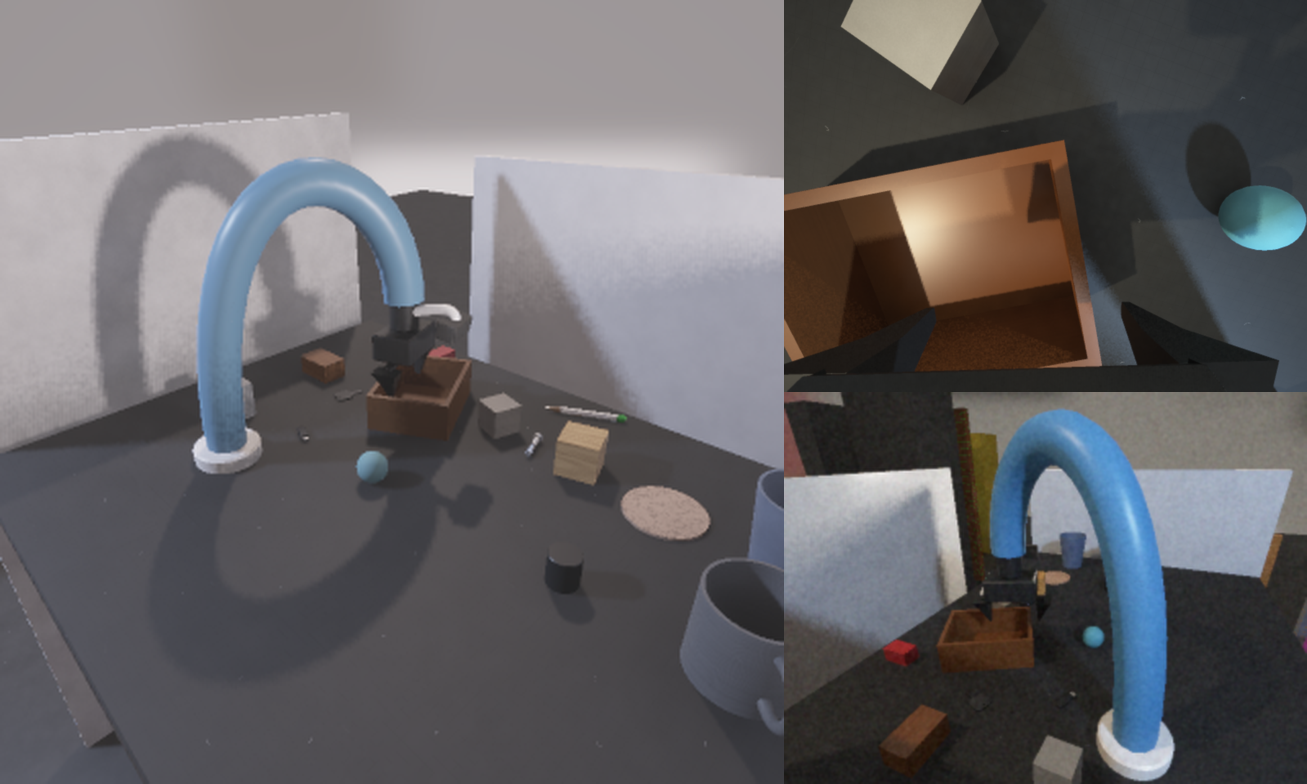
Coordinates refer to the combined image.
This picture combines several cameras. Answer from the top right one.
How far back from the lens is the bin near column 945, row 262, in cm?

17cm.

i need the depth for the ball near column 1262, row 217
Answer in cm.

13cm.

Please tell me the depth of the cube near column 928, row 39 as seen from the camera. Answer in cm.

10cm.

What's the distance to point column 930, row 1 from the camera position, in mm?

96mm.

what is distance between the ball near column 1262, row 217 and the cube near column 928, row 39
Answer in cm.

19cm.

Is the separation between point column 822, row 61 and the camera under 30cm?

Yep.

